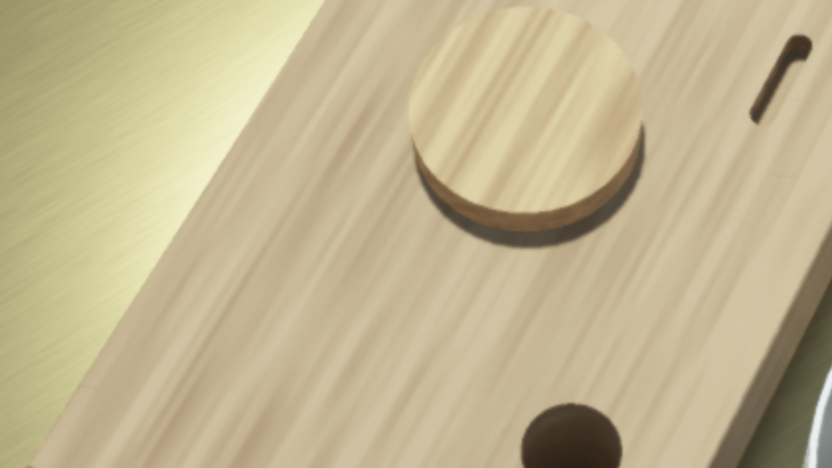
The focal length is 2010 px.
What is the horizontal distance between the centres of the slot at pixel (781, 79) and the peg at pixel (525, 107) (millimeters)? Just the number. 51
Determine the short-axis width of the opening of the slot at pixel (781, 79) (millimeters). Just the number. 5
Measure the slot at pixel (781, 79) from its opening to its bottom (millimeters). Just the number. 6
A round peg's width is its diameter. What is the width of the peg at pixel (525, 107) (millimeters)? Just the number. 45
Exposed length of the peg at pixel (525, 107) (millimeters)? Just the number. 8
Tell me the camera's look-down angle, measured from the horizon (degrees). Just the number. 64
